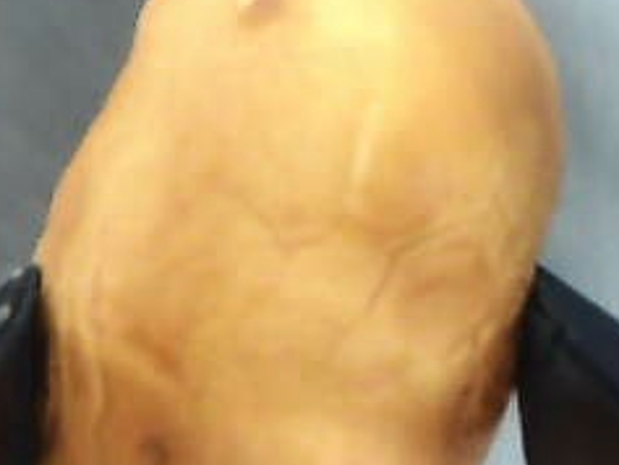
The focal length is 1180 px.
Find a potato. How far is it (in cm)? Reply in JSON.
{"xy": [301, 275], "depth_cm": 11.0}
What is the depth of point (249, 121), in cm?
11.2
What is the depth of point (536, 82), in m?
0.12
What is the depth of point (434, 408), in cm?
11.4
